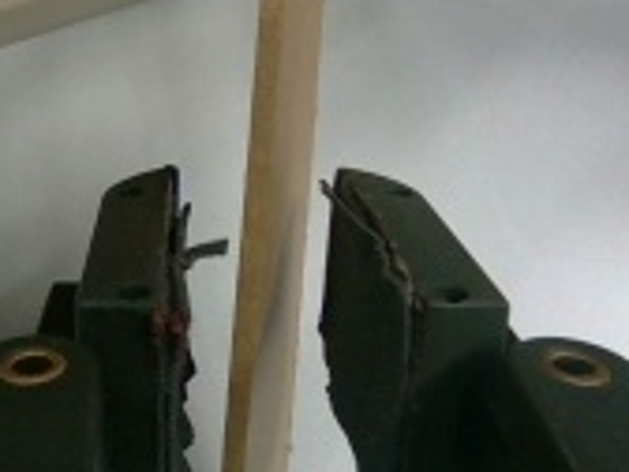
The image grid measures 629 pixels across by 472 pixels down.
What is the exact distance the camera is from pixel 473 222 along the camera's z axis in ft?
0.692

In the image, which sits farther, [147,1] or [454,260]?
[147,1]

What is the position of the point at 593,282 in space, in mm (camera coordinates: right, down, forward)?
(66, 11, 211)

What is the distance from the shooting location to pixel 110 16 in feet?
0.700

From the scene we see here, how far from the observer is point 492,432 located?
74 millimetres

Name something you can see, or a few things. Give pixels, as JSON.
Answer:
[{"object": "brown stand", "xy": [278, 140]}]

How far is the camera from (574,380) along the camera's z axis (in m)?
0.071

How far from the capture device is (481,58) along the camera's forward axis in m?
0.245

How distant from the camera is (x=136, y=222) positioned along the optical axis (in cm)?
9.1

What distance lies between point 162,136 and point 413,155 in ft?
0.215

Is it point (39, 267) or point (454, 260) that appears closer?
point (454, 260)

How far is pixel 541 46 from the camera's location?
0.837 feet

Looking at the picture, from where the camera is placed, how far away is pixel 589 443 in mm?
63

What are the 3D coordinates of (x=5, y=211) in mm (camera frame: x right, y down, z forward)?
(-69, -5, 174)

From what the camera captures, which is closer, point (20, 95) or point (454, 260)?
point (454, 260)

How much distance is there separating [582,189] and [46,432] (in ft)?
0.629

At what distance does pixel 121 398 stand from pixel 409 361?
0.027 metres

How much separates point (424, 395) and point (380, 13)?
18.5 centimetres
